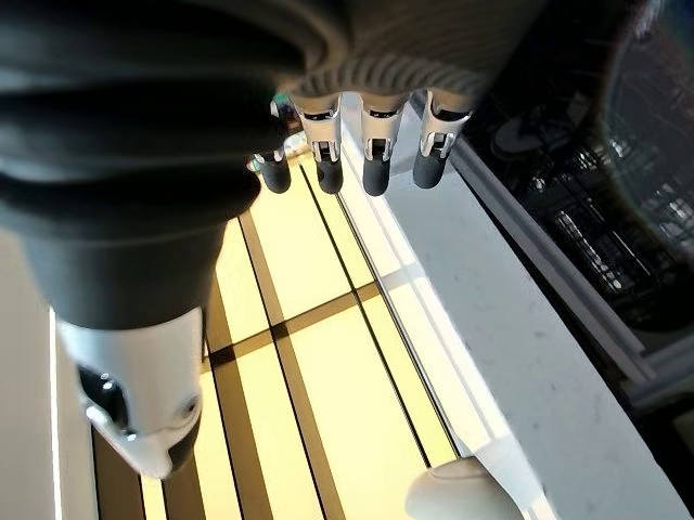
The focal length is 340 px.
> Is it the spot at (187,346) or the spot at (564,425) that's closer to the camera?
spot at (187,346)
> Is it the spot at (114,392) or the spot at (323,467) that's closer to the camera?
spot at (114,392)
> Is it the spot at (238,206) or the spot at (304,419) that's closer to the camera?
spot at (238,206)
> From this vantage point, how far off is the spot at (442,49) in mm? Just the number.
71
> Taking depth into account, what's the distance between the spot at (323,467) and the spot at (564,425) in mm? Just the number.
866
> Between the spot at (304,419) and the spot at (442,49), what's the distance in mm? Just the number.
950
